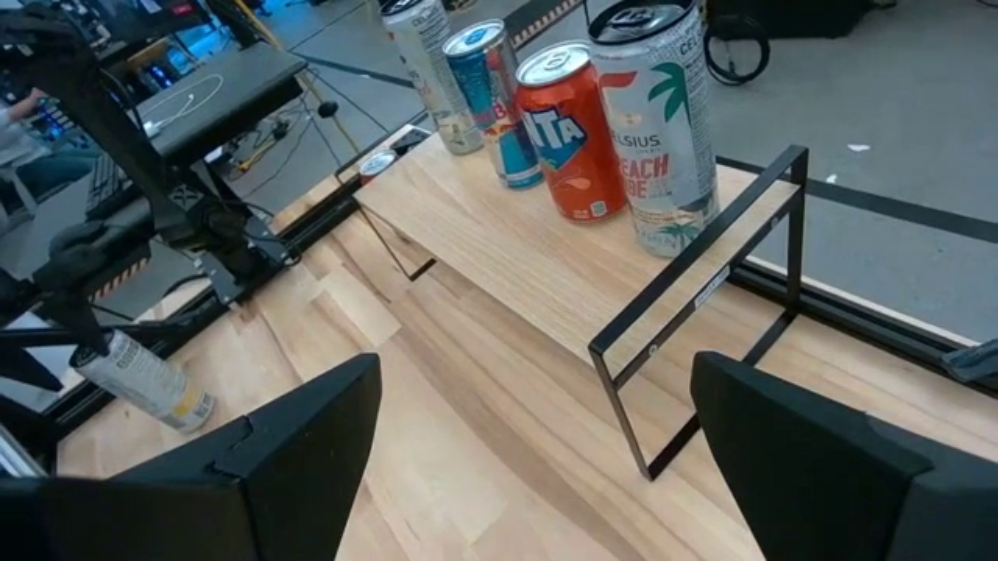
Give the end-effector-frame move to the orange can at 559,102, all three parts. Use centimeters. Just the number. Count left and up and forward as positive.
-3.0, 5.1, 24.8
